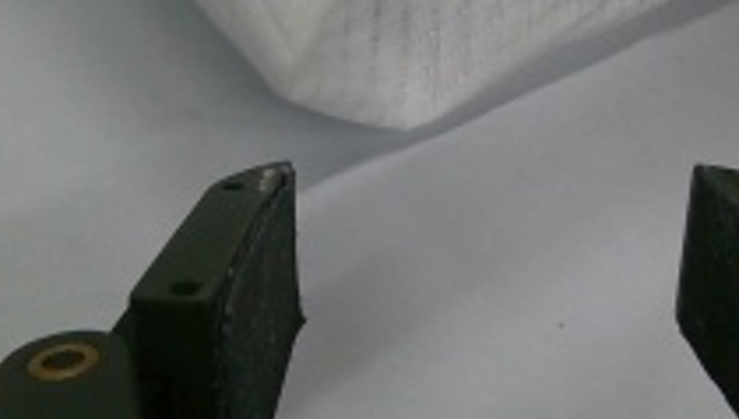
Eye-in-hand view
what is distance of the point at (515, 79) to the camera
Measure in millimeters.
166 millimeters
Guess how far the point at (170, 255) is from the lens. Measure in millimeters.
81 millimeters
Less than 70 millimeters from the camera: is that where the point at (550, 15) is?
no
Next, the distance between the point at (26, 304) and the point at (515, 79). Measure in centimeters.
10.6 centimeters
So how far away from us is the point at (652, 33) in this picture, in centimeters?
18.0 centimeters
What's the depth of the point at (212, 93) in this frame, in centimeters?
15.1 centimeters
